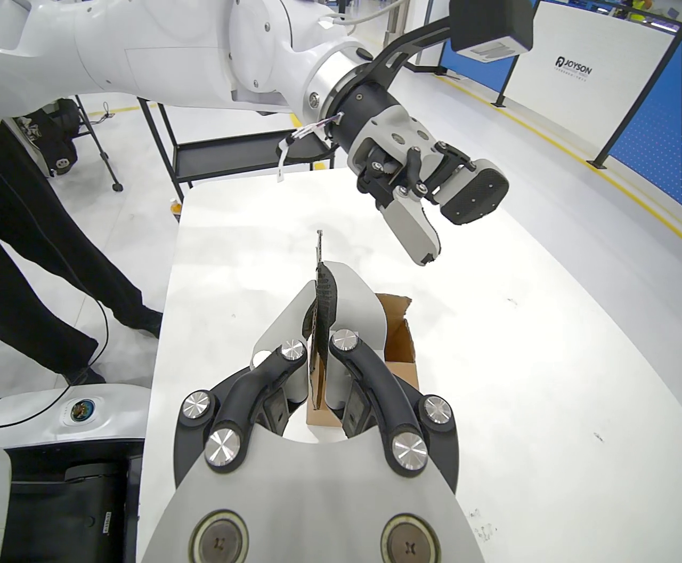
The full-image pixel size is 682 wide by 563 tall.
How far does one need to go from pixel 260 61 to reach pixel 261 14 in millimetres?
32

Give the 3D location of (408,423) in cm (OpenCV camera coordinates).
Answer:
(2.3, 3.6, 6.4)

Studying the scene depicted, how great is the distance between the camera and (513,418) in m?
0.251

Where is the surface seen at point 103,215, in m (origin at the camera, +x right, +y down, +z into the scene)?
(-1.255, -0.386, 1.477)

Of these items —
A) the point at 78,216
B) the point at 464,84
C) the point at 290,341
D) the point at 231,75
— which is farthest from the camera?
the point at 464,84

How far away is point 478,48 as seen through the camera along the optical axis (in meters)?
0.132

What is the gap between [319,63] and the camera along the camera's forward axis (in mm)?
193

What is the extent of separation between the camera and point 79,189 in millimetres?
1639

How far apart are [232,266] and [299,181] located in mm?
245

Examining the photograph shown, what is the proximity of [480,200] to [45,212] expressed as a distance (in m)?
0.837

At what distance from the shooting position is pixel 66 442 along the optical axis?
1.632ft

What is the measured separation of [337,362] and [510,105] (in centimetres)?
394.3

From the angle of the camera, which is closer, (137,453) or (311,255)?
(311,255)

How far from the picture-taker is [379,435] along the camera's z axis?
63 mm

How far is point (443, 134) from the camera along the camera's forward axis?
2.262 m

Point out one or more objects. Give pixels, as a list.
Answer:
- carton (397, 341)

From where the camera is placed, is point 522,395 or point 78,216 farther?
point 78,216

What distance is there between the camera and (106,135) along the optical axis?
217.2 cm
